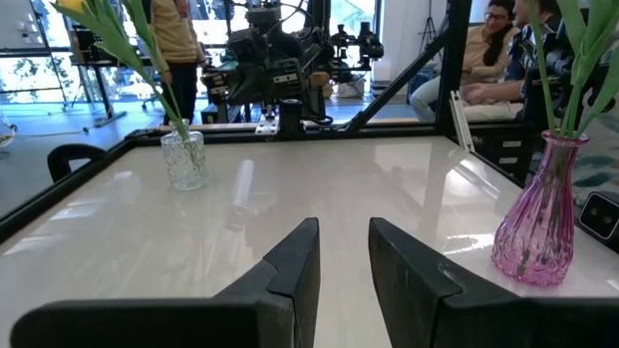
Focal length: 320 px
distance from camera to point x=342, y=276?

34.2 cm

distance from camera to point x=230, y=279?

33.8 cm

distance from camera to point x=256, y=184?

54.3 cm

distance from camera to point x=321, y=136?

74.7 cm

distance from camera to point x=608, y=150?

211.4 cm

